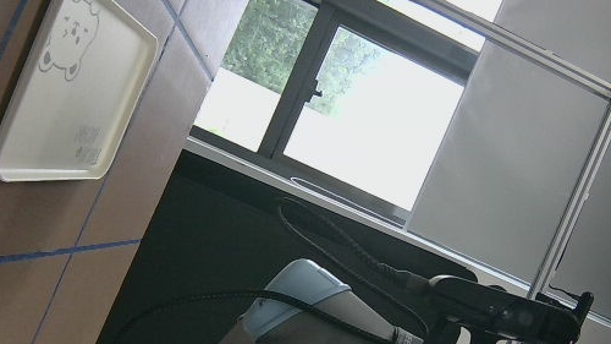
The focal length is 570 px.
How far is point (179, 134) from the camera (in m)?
1.204
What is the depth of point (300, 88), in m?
2.612
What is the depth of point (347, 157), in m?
2.654
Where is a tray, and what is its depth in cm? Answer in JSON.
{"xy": [83, 76], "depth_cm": 67.0}
